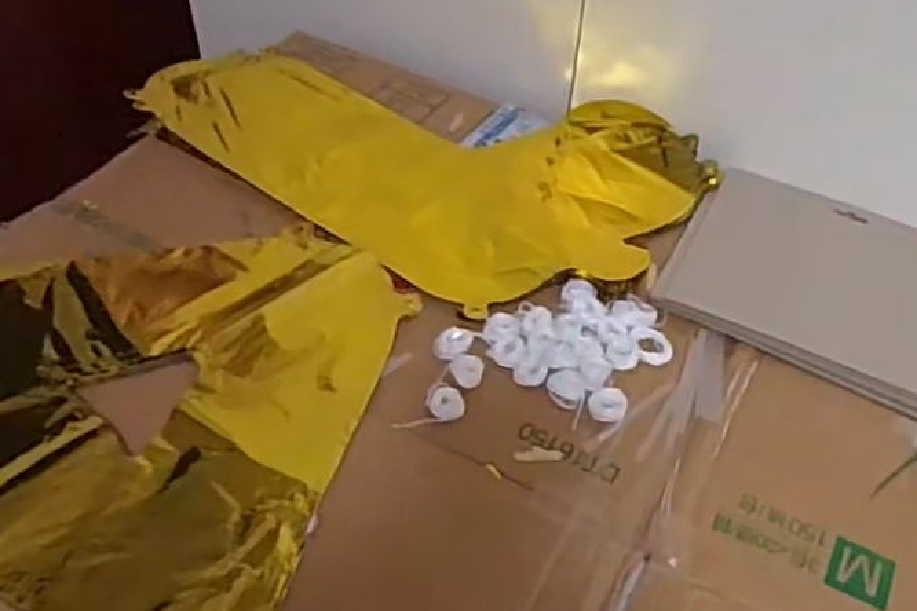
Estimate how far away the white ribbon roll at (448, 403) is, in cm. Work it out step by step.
Edge pixels: (425, 403), (465, 403)
Real size ≈ 2.3 cm
Size in the image = 465 - 425 = 40 px
Focal length ≈ 910 px
Depth = focal length * real size / size in the image = 910 * 2.3 / 40 = 52.3 cm
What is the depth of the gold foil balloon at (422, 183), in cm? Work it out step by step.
Edge pixels: (128, 96), (716, 179)
Real size ≈ 45.5 cm
Size in the image = sqrt((716 - 128)^2 + (179 - 96)^2) = 594 px
Depth = focal length * real size / size in the image = 910 * 45.5 / 594 = 69.7 cm
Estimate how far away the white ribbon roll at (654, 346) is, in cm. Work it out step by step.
Edge pixels: (631, 331), (670, 360)
Real size ≈ 3.1 cm
Size in the image = sqrt((670 - 631)^2 + (360 - 331)^2) = 49 px
Depth = focal length * real size / size in the image = 910 * 3.1 / 49 = 57.6 cm
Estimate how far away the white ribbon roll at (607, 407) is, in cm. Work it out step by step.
Edge pixels: (586, 405), (628, 405)
Real size ≈ 2.5 cm
Size in the image = 628 - 586 = 42 px
Depth = focal length * real size / size in the image = 910 * 2.5 / 42 = 54.2 cm
